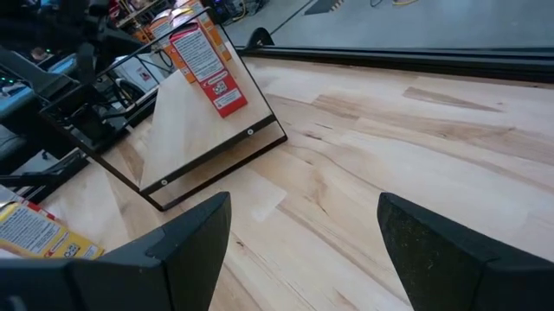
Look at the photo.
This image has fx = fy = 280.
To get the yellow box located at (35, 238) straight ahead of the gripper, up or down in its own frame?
down
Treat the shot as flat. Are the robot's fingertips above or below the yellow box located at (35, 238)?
above
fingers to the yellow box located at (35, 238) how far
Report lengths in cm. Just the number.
36
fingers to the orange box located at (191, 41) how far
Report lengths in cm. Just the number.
30
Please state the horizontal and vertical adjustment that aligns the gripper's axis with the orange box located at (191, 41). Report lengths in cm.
12 left and 7 up
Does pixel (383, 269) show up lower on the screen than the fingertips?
yes
